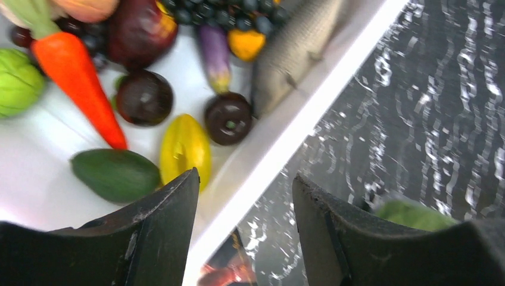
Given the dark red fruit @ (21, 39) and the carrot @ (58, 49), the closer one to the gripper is the carrot.
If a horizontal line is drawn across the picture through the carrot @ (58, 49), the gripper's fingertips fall below it.
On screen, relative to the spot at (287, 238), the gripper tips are higher.
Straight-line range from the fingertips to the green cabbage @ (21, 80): 25 cm.
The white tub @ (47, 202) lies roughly 19 cm from the fingertips.
